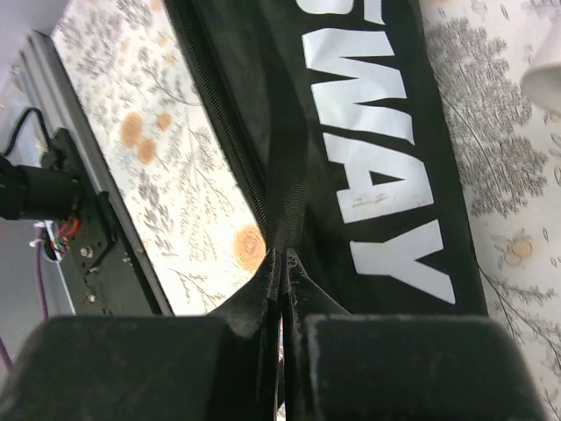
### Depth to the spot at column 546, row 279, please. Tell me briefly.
The camera is 7.5 inches from the spot at column 546, row 279.

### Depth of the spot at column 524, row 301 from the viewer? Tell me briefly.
Depth: 7.7 inches.

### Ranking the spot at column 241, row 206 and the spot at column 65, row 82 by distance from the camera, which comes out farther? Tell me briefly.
I think the spot at column 65, row 82.

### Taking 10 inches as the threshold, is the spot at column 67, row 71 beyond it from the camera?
Yes

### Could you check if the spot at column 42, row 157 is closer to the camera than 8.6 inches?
No

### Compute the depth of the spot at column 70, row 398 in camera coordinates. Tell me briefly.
The depth is 1.2 inches.

